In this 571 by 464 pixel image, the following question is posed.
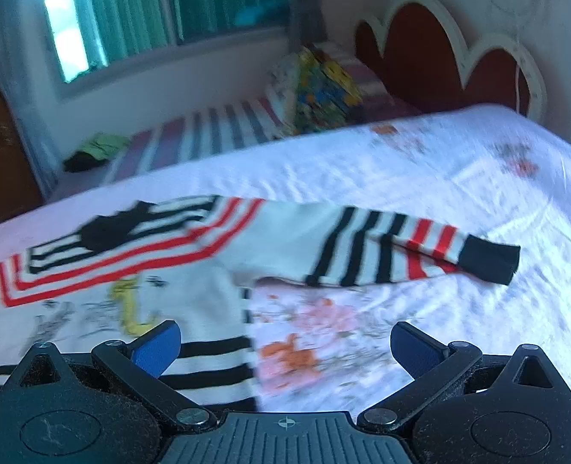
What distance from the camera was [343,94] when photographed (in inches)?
51.11

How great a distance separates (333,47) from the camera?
148.5cm

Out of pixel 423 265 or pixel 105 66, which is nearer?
pixel 423 265

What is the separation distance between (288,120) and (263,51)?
70.1cm

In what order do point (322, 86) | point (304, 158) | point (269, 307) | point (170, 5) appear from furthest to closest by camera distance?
point (170, 5) > point (322, 86) > point (304, 158) > point (269, 307)

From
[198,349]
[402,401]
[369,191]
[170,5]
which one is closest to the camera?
[402,401]

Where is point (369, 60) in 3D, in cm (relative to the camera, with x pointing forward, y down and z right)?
(167.5, -103.0, 49.4)

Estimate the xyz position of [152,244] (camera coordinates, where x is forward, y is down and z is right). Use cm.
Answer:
(45.4, 1.7, -20.1)

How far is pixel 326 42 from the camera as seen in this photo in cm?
160.1

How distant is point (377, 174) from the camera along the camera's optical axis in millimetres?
530

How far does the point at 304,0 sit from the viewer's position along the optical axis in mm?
1553

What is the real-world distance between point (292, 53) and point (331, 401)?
1.81 meters

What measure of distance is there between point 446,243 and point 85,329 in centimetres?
47.8

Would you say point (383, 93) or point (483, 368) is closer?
point (483, 368)

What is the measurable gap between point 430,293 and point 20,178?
2415 mm

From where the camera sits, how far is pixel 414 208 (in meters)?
0.45

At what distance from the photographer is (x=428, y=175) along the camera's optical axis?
0.51 meters

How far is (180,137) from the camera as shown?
61.22 inches

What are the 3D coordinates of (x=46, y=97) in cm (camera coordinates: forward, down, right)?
(148.5, -87.9, -151.5)

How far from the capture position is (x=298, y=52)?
152.7 centimetres

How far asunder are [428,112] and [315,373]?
1.38 m

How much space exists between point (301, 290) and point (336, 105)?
3.765ft

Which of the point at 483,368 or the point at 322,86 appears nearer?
the point at 483,368
